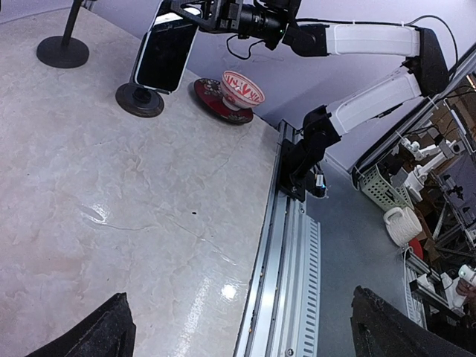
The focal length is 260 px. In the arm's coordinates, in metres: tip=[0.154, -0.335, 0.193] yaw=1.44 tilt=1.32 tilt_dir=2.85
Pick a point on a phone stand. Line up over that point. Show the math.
Phone stand: pixel (143, 102)
Going straight down, the gripper lands at: (138, 353)
Offset right in the image ≈ -0.091 m
Offset up in the image ≈ 0.372 m
Image right, in the arm's axes = (cos(yaw), sin(yaw)) = (cos(1.44), sin(1.44)) = (0.130, 0.991)
Image up, in the arm's axes = (-sin(yaw), cos(yaw)) = (-0.991, 0.130)
Move = offset right × image right + offset up × image up = -0.091 × (0.130, 0.991) + 0.372 × (-0.991, 0.130) = (-0.380, -0.042) m
New position = tip + move = (0.154, -0.335) + (-0.380, -0.042) = (-0.226, -0.377) m
Length of the move = √((-0.380)² + (-0.042)²) = 0.382 m
Lined up already (within 0.02 m)? 0.382 ≥ 0.02, so no
